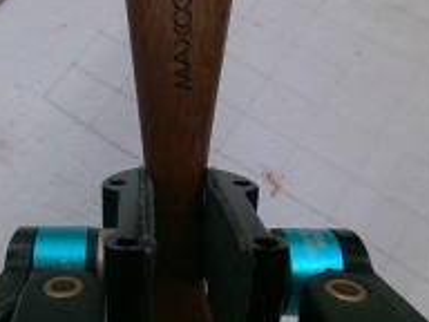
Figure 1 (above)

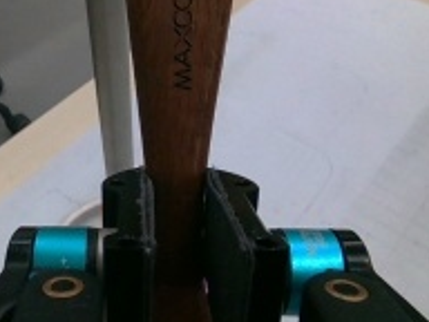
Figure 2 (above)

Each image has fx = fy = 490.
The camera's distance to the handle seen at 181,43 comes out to 0.091 m.
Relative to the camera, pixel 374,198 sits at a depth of 0.494 m.
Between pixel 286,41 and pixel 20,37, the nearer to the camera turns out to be pixel 286,41.
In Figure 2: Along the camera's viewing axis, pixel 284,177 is 0.499 m out.
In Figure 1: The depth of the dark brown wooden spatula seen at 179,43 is 0.089 m.
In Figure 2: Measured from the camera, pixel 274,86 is 0.588 m away.
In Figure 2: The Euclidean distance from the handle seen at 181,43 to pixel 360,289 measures 0.051 m.
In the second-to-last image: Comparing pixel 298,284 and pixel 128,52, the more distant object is pixel 128,52.
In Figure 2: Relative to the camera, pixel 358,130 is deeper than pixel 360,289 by 0.481 m.
